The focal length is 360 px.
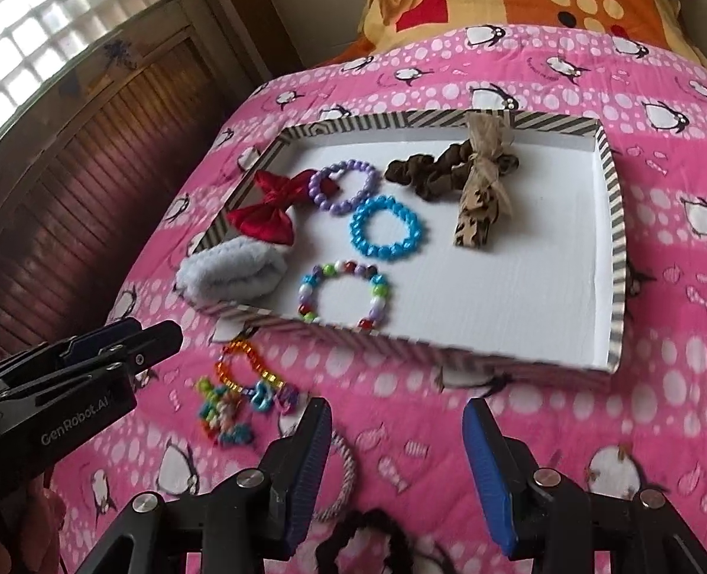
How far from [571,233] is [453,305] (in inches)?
4.09

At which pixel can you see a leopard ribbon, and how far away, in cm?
(480, 204), 22.6 cm

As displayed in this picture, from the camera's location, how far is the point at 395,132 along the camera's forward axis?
1.116 ft

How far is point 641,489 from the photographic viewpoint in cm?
12.3

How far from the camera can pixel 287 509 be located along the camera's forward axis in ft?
0.226

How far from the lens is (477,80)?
34.8cm

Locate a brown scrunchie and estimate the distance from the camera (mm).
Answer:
[430, 175], 277 mm

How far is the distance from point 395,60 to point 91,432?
518mm

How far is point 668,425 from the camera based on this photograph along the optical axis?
0.134m

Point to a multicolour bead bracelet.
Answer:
(345, 294)

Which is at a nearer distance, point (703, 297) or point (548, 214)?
point (703, 297)

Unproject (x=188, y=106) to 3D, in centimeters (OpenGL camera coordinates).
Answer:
(-32.5, 35.3, -59.5)

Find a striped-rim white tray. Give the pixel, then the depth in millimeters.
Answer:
(614, 228), 187 millimeters

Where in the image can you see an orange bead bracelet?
(246,364)

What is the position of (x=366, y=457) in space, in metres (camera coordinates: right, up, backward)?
(0.006, -0.097, -0.193)

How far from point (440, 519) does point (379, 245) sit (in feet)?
0.642

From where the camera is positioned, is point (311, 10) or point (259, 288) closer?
point (259, 288)

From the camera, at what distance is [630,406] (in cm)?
15.1

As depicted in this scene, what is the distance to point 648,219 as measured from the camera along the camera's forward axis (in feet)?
0.680

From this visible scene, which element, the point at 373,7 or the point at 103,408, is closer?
the point at 103,408

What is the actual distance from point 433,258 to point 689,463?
0.714 feet

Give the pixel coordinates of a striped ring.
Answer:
(348, 480)

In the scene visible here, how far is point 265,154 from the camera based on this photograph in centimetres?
36.7
